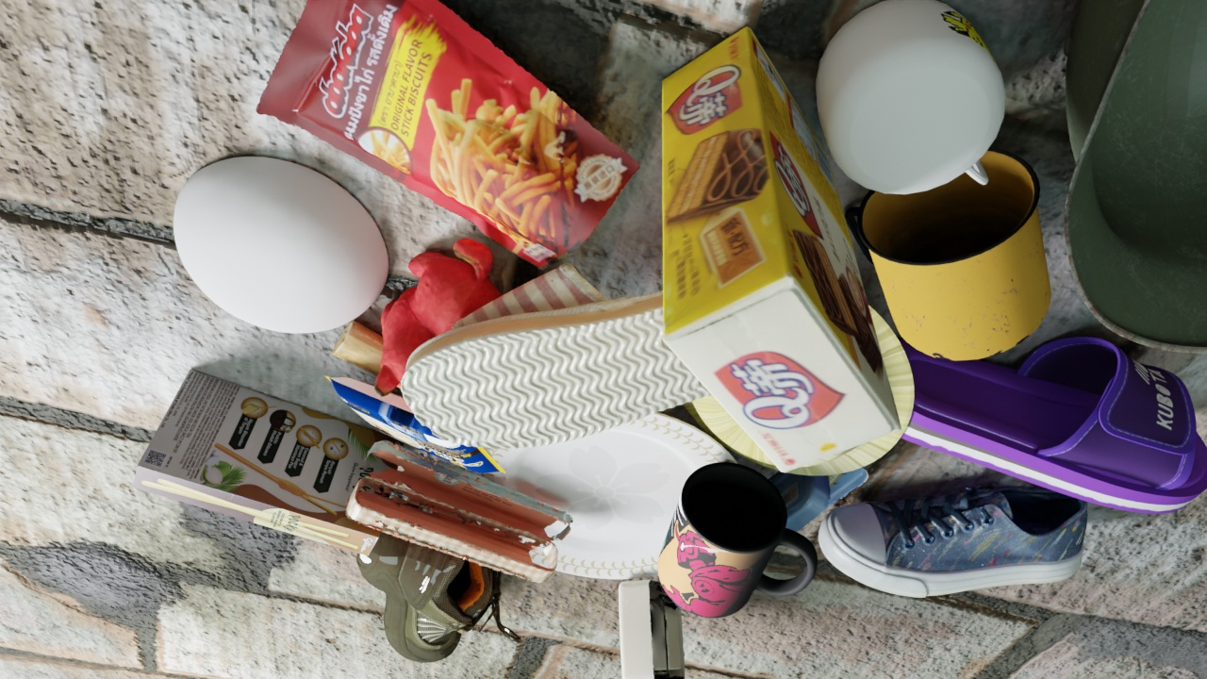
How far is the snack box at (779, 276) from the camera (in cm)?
44.9
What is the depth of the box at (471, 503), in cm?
71.5
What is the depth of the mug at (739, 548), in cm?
68.5
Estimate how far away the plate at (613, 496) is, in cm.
74.0
